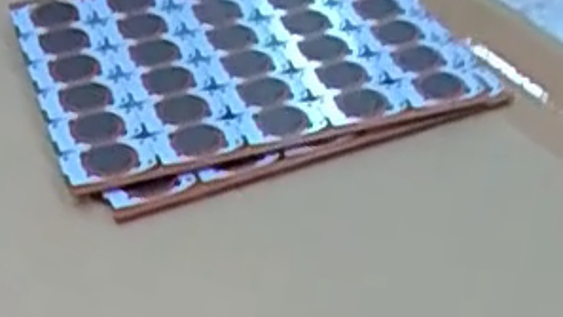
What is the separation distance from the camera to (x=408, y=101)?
385 millimetres

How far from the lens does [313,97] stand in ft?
1.257

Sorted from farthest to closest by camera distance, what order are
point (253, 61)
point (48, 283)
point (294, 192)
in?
point (253, 61) > point (294, 192) > point (48, 283)

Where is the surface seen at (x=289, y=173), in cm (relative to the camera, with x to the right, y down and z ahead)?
(0.3, 0.5, 35.9)

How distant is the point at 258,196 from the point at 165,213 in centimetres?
3.2

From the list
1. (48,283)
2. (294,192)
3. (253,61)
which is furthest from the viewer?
(253,61)

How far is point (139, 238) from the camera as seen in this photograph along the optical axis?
0.335 m

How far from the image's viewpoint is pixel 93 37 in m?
0.402

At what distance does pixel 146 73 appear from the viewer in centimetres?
39.1

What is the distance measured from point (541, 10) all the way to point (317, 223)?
170 millimetres

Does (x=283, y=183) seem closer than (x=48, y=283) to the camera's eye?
No

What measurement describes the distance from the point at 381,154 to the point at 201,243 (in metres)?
0.074

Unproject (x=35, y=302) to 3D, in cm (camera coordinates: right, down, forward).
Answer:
(-7.0, 4.1, 30.6)

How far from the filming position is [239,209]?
0.350 m

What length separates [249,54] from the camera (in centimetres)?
40.5

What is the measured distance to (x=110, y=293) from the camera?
12.33 inches

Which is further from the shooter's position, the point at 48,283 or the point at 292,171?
the point at 292,171

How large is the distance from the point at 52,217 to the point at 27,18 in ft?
0.343

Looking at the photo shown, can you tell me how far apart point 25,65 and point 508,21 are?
196 millimetres

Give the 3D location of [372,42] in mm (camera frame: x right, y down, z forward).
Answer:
(34, -44, 412)

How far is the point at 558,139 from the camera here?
1.236ft

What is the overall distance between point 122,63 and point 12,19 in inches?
2.05

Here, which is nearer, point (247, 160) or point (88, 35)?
point (247, 160)
